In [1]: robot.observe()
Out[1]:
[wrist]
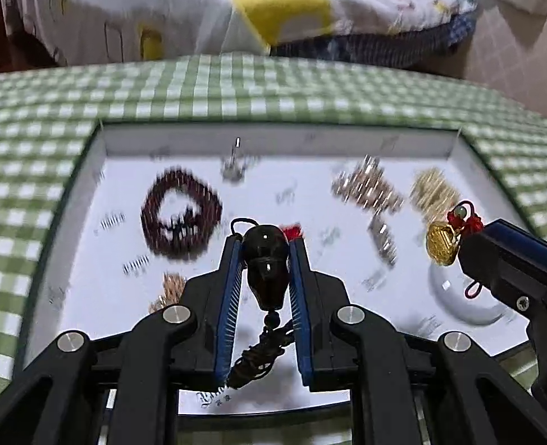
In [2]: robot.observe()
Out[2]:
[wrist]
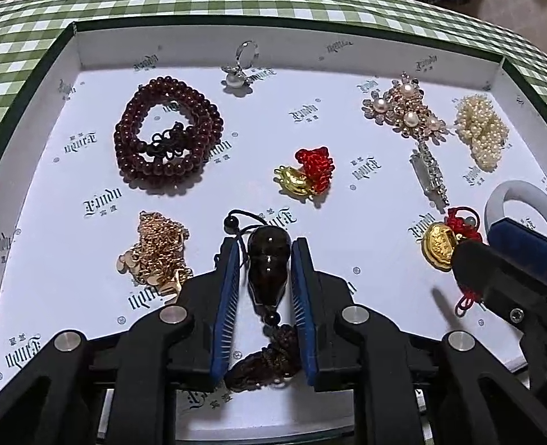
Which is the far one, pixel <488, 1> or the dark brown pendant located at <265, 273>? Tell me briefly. I'd go with pixel <488, 1>.
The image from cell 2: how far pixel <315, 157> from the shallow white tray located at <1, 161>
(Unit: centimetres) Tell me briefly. The distance is about 14.1 centimetres.
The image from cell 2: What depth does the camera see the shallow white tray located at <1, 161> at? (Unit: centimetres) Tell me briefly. Somewhere near 11.3 centimetres.
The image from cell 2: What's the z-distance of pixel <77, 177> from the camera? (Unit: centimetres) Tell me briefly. The depth is 14.4 centimetres.
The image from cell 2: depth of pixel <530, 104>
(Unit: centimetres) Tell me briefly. It's roughly 19.5 centimetres from the lens.
